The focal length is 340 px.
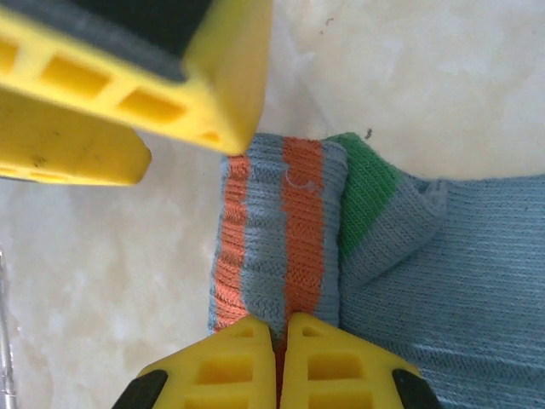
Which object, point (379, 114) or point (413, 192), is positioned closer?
point (413, 192)

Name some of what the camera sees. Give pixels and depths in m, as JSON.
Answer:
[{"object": "blue-grey sock", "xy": [285, 213], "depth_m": 0.094}, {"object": "desk", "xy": [409, 77], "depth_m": 0.123}]

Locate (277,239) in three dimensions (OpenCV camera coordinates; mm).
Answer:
(1, 9, 92)

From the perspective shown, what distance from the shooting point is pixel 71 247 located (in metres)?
0.154

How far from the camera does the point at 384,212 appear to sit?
4.00 inches

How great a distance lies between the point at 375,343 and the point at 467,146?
71mm

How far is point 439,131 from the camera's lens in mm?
115

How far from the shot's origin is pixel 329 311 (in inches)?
3.81

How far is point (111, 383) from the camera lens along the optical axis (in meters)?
0.131

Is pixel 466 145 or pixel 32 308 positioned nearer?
pixel 466 145

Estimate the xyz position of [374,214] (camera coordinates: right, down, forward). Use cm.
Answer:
(3.1, 0.2, 10.3)

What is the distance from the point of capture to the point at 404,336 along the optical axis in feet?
0.329

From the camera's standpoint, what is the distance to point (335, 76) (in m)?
0.133

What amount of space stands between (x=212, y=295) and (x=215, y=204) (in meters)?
0.047

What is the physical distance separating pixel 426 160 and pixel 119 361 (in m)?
0.138

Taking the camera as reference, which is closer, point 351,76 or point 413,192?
point 413,192

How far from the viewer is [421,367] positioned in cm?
9.7

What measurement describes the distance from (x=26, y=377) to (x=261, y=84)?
164mm
